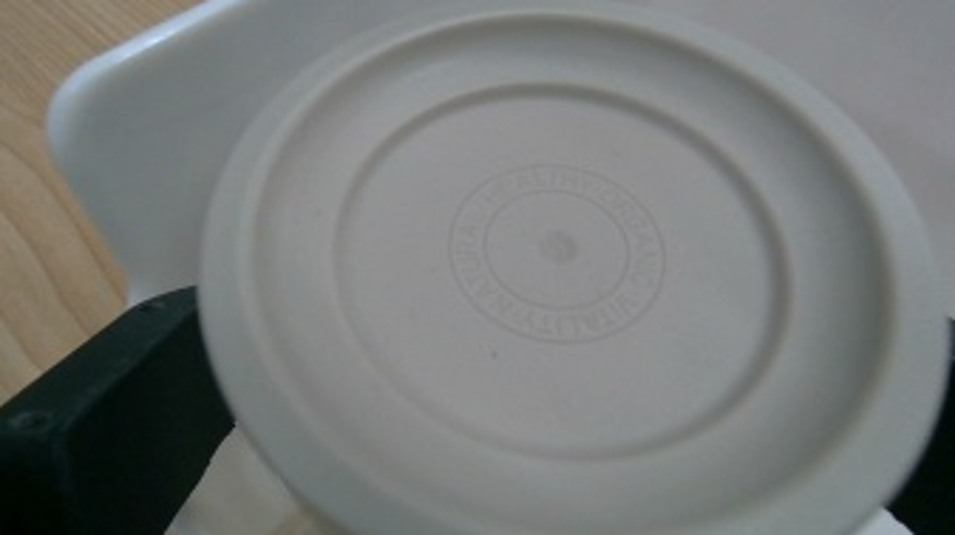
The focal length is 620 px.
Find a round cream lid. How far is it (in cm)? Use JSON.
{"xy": [576, 312], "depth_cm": 6.7}
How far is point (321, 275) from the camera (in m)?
0.068
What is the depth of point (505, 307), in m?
0.068
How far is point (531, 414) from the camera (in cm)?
6.1
